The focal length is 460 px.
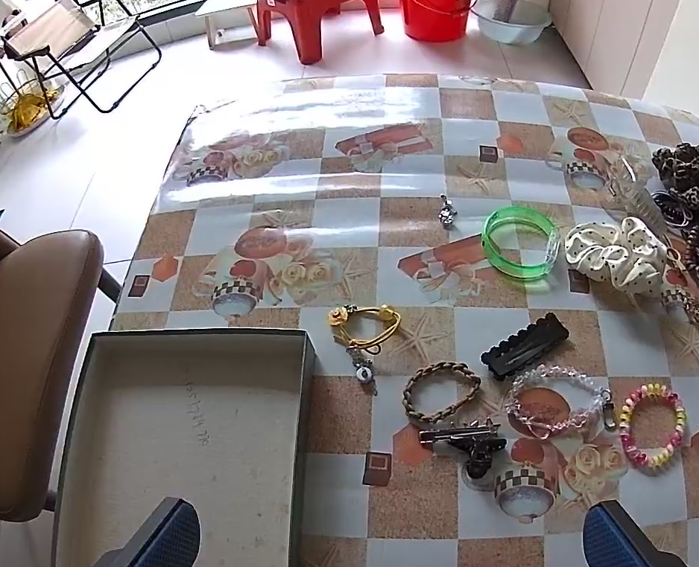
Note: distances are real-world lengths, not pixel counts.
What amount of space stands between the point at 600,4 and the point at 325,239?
55.08 inches

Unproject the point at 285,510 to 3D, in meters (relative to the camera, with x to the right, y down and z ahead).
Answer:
(-0.051, 0.168, 0.313)

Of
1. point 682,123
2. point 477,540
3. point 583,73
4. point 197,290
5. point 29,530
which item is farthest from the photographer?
point 583,73

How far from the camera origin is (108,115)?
1729 millimetres

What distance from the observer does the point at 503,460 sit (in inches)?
12.51

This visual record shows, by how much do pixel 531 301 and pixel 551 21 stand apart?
70.90 inches

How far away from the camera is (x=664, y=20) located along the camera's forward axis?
80.6 cm

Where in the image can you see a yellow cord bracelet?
(366, 325)

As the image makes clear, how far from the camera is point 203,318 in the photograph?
0.420 m

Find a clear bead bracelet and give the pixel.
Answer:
(556, 399)

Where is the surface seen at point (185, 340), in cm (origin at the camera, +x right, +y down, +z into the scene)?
(-14.4, 4.5, 38.1)

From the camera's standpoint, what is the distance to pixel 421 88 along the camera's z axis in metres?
0.557

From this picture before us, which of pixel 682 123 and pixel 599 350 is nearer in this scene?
pixel 599 350

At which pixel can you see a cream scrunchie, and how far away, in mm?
[615, 253], 366 mm

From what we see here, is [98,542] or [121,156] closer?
[98,542]

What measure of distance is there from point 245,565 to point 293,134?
46.1 centimetres

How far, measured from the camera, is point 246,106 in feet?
1.908

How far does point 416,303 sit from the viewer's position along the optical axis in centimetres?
40.0

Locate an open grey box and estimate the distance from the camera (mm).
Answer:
[230, 482], 328 mm

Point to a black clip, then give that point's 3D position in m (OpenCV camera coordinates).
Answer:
[524,346], at (0.146, 0.050, 0.362)

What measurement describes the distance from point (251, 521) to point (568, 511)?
245 mm

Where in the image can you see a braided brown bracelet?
(442, 391)

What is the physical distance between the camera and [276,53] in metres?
1.765
